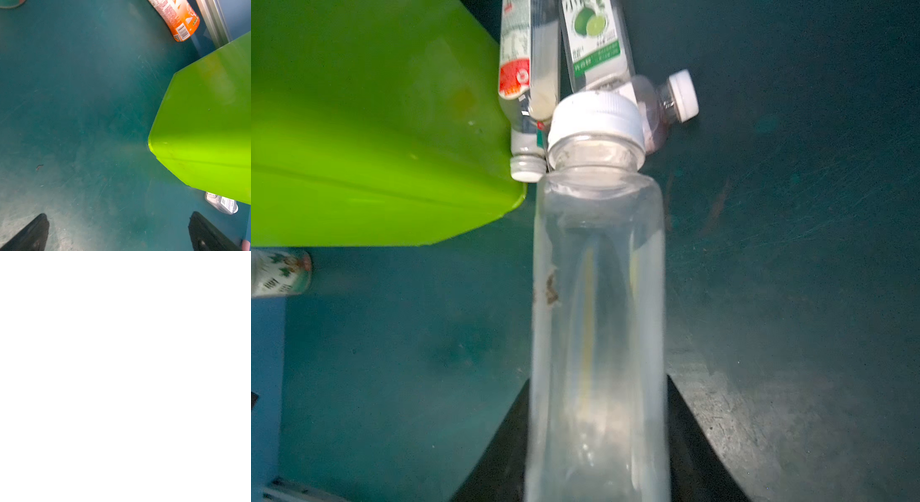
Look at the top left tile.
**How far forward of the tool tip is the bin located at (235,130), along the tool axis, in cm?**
roughly 10.1 centimeters

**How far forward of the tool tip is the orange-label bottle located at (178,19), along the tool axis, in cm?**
roughly 33.3 centimeters

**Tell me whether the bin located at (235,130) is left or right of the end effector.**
right

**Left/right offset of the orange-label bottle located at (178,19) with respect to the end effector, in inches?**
right 5.6 inches

